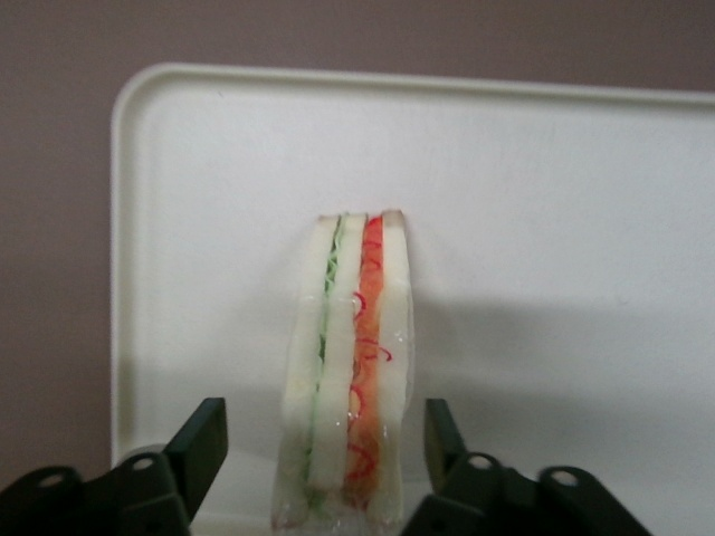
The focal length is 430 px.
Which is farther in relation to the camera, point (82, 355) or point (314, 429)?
point (82, 355)

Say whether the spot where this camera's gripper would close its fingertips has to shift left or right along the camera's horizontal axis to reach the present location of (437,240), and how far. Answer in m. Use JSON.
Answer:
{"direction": "right", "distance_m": 0.054}

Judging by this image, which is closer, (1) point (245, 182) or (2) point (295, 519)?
(2) point (295, 519)

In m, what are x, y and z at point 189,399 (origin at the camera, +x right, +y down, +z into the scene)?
(-0.100, 0.074, 0.253)

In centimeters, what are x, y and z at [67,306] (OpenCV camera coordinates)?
(-17.2, 1.9, 25.3)

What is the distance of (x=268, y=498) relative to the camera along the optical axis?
257mm

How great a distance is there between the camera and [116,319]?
9.64 inches

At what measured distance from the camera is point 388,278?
7.91 inches

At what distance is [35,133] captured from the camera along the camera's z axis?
9.55 inches

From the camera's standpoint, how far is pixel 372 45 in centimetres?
22.8

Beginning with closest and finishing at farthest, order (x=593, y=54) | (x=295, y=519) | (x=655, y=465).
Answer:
(x=295, y=519) → (x=593, y=54) → (x=655, y=465)

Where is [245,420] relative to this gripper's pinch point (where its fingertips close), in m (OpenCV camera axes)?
(-0.055, 0.033, 0.089)

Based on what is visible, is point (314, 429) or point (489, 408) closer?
point (314, 429)

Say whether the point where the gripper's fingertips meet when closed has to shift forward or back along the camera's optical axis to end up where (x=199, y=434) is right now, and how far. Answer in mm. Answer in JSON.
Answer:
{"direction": "back", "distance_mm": 37}

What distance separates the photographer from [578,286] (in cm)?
23.6

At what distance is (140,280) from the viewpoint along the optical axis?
24.7cm

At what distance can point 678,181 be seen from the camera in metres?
0.227

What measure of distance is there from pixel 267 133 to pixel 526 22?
147 mm

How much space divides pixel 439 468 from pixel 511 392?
13.7 cm

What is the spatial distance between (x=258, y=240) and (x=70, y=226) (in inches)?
4.35

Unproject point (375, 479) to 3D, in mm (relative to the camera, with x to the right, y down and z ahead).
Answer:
(5, 73, 153)

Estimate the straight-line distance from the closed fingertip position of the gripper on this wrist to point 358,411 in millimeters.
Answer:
12

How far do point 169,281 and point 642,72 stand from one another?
278mm

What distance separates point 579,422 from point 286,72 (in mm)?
251

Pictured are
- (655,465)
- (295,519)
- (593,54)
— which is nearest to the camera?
(295,519)

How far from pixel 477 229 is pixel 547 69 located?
0.090 m

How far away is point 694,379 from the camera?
0.781 feet
